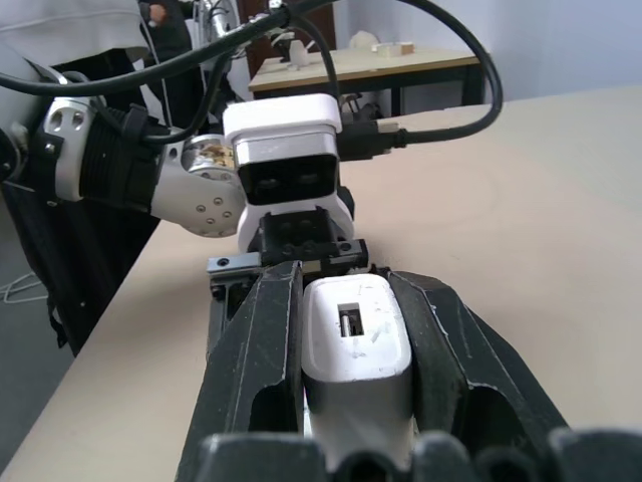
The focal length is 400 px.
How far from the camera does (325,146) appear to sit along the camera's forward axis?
0.160m

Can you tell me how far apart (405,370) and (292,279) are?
0.029 metres

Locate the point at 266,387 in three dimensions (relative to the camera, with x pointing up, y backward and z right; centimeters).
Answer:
(-2.2, -5.8, -0.7)

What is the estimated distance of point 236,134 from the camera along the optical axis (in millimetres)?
157

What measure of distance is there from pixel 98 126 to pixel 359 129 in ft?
0.498

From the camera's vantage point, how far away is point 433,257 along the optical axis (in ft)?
0.985

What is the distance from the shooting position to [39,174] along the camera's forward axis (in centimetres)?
22.7

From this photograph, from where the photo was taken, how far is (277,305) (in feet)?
0.242

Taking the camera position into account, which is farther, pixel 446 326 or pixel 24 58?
pixel 24 58

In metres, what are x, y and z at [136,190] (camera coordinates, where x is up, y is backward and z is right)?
(0.032, -0.248, -0.113)

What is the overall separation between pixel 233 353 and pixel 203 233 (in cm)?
22.6

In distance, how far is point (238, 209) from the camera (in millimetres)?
267

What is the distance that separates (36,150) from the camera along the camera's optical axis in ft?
0.723

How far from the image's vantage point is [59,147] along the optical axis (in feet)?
0.726

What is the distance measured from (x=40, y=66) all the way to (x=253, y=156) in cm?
16.5

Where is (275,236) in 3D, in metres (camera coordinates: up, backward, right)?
(0.002, -0.195, -0.020)

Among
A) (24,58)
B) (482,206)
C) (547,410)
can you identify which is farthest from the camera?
(482,206)

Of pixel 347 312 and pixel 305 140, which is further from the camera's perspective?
pixel 305 140

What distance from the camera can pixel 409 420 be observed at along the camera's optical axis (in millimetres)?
80

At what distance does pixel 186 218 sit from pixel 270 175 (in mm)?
118

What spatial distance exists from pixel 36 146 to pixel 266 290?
8.38 inches

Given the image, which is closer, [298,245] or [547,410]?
[547,410]

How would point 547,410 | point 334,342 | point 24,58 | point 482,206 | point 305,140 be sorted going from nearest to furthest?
point 547,410, point 334,342, point 305,140, point 24,58, point 482,206
